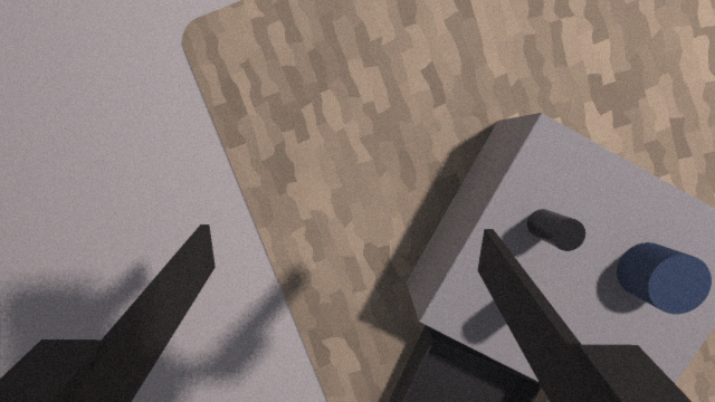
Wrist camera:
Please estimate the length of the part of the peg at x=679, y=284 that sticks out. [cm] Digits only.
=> 2.6
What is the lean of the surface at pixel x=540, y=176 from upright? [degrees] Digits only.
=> 90
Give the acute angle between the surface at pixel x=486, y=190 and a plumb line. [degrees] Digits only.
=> 0
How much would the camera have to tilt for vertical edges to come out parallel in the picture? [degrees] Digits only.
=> 82
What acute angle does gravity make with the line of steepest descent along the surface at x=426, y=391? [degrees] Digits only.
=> 90
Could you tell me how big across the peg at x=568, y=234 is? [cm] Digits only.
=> 1.8
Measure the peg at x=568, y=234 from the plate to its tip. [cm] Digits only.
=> 3.0
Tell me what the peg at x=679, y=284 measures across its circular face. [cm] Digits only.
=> 3.4
